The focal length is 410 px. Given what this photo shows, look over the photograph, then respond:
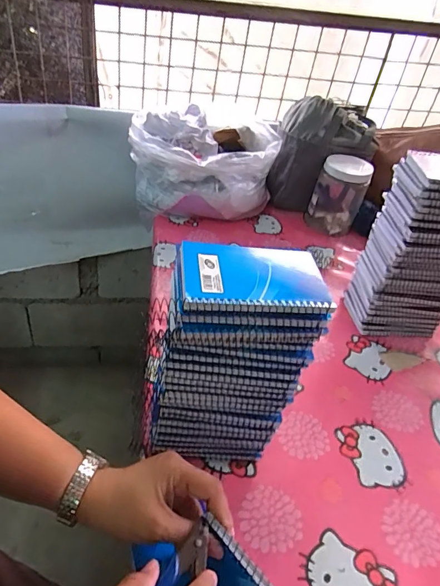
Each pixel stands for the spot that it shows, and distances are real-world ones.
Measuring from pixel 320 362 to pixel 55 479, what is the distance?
1.345 feet

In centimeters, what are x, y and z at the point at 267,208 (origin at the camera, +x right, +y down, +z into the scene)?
(11.0, -20.5, 96.2)

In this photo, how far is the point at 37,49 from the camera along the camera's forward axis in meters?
0.821

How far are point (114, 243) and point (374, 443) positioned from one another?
773 mm

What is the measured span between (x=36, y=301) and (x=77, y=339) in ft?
0.604

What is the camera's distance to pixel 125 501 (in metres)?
0.357

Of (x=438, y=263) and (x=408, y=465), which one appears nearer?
(x=408, y=465)

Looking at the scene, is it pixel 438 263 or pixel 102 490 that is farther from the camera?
pixel 438 263

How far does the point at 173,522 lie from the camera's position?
355 mm

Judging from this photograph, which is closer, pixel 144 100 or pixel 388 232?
pixel 388 232

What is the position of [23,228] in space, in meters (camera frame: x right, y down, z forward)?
(-0.506, -0.166, 0.988)

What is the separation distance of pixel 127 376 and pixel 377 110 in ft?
3.536

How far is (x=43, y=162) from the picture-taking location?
93.0 cm

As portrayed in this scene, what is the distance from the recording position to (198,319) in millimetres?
351

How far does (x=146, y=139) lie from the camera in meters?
0.785

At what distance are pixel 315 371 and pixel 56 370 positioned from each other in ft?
3.240

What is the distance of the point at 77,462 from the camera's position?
0.378 m

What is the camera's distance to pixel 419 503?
20.53 inches

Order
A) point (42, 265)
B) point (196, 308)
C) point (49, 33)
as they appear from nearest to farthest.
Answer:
point (196, 308) < point (49, 33) < point (42, 265)

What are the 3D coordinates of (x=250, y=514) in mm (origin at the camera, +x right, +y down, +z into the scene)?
(31, 242, 484)

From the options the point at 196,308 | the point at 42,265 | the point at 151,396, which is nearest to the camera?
the point at 196,308

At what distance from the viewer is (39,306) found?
47.47 inches

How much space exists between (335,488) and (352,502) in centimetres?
2.2
